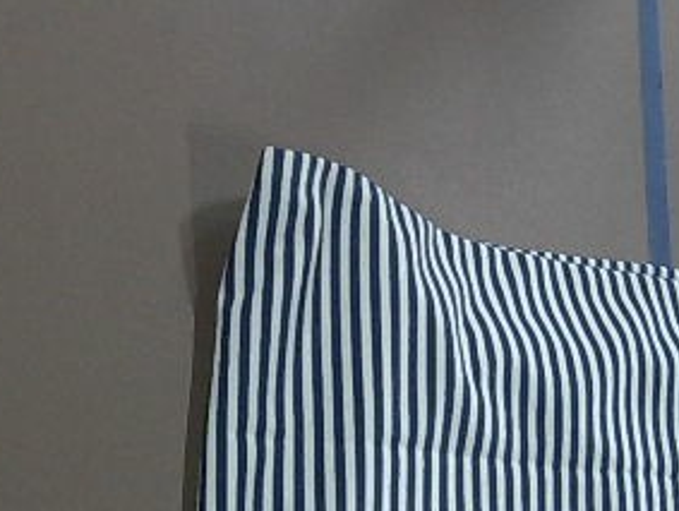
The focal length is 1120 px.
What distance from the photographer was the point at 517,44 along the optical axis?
1.411ft

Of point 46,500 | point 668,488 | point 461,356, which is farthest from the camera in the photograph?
point 668,488

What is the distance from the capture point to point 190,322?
339mm

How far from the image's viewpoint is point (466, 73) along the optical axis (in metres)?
0.416

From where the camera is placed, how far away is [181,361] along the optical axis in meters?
0.333

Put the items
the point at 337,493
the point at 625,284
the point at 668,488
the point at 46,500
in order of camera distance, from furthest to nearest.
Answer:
1. the point at 625,284
2. the point at 668,488
3. the point at 337,493
4. the point at 46,500

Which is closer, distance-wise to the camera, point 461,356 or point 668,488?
point 461,356

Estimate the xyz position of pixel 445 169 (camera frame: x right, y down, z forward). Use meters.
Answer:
(0.037, -0.030, 0.397)

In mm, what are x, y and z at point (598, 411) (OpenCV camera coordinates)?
(88, 53, 378)

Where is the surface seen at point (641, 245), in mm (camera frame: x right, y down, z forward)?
(112, -3, 420)

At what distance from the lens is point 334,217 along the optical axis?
35.3cm

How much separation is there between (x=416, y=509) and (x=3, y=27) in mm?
196

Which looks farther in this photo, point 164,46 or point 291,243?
point 164,46

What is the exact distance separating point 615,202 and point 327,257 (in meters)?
0.130

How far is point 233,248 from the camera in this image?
34.3cm

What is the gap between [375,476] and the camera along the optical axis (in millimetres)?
338

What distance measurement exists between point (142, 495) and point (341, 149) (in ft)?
0.450

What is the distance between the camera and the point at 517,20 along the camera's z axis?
0.434m

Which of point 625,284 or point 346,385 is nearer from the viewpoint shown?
point 346,385

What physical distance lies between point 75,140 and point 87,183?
0.015 meters

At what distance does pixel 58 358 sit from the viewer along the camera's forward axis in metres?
0.319

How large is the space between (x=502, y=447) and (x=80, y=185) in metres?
0.157

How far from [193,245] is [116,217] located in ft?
0.083
